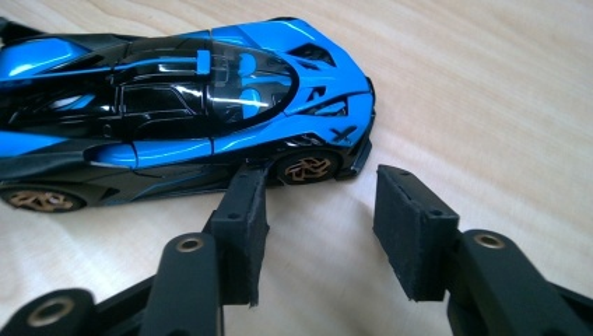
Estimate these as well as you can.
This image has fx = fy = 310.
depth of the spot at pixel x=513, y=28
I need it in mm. 166
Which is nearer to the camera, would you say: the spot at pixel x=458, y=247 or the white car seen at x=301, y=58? not visible
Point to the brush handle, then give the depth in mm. not found
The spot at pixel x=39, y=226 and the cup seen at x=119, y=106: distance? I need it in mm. no cup visible
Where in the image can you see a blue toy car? x=175, y=119
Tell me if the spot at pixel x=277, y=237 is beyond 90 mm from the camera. yes
